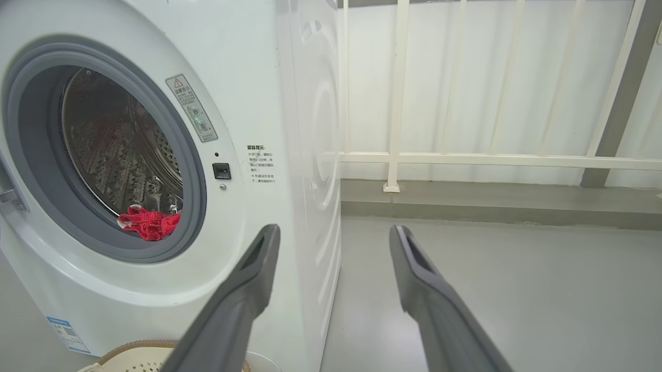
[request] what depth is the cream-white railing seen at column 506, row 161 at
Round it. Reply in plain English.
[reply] Estimated at 117 centimeters.
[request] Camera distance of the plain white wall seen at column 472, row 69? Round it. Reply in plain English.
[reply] The depth is 113 centimeters.
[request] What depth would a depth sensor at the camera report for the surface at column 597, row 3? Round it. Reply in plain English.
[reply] Roughly 98 centimeters from the viewpoint.
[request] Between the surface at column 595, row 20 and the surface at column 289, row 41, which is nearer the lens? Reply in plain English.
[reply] The nearer one is the surface at column 289, row 41.
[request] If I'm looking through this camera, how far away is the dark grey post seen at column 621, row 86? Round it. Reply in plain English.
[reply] Roughly 102 centimeters.
